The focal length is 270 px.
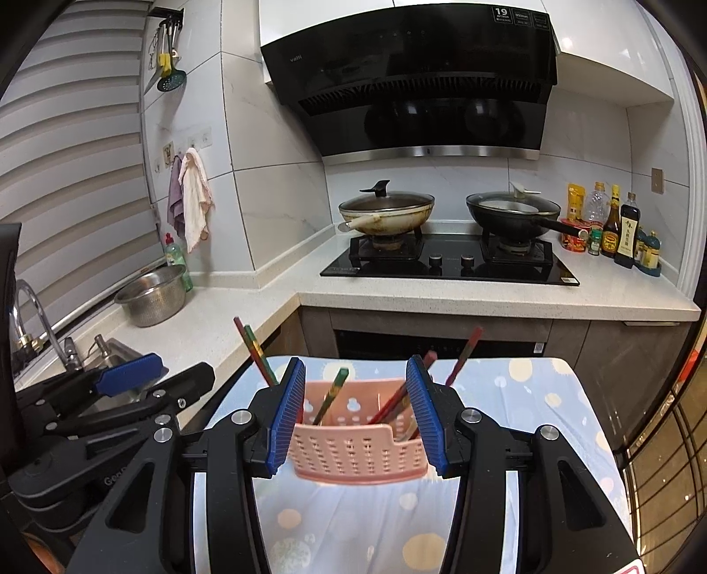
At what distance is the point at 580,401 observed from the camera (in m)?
0.336

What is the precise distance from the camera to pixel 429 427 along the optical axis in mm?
82

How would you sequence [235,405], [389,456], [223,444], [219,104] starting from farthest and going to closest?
1. [219,104]
2. [235,405]
3. [389,456]
4. [223,444]

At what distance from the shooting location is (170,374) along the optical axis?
45.1 centimetres

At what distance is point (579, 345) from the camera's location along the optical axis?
1.759ft

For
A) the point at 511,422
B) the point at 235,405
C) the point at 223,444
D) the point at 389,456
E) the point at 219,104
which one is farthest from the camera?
the point at 219,104

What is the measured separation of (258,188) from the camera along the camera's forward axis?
0.748 meters

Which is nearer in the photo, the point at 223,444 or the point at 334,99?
the point at 223,444

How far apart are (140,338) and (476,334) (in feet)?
2.646

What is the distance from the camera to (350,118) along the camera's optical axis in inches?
33.50

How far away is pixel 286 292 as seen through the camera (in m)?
0.736

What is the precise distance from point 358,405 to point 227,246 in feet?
2.154

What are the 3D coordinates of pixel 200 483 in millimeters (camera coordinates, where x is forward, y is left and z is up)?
(291, 233, -281)

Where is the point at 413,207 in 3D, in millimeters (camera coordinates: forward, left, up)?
(765, -172, 263)

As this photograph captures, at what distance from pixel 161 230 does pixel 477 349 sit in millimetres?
1138

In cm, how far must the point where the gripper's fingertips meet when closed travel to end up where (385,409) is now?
14.0

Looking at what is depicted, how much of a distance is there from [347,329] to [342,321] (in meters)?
0.027

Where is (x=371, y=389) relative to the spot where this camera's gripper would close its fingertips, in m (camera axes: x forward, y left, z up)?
(0.170, -0.017, -0.069)

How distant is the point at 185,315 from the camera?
2.254 ft

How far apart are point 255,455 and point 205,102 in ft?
2.892

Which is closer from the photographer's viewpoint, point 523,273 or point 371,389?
point 371,389

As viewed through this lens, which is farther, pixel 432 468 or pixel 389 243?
pixel 389 243

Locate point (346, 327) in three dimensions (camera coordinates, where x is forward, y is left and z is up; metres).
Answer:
(0.745, 0.025, -0.084)

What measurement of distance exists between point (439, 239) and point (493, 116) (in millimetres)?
515

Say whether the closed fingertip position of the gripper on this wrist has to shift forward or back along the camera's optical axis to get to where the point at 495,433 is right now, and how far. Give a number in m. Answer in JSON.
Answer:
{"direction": "back", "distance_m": 0.062}

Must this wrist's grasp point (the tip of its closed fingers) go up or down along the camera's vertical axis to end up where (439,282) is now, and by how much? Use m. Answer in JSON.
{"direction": "up", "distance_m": 0.072}

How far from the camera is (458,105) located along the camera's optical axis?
0.709 meters
